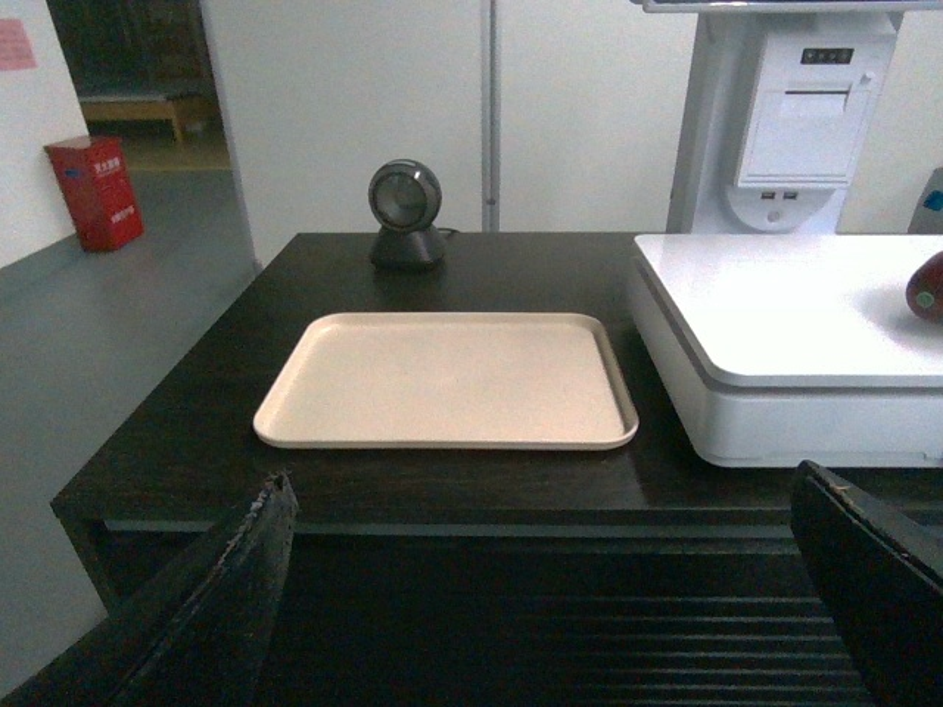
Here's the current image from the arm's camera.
Does the scale seen at (x=822, y=394) lie closer than 30 in to the tips of the claw? Answer in JSON. -> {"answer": true}
